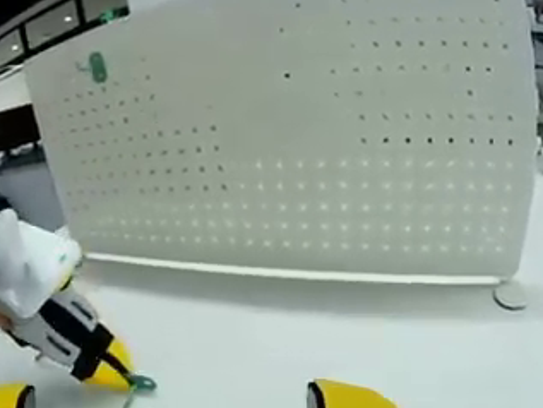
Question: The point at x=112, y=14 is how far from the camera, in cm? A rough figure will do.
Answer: 328 cm

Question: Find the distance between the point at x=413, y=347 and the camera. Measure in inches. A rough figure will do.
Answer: 13 in

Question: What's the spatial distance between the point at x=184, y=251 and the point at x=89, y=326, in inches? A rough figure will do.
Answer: 9 in

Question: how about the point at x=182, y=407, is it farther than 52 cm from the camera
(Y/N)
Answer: N

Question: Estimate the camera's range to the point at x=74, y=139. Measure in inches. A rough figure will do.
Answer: 20 in

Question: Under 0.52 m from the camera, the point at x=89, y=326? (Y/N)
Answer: Y

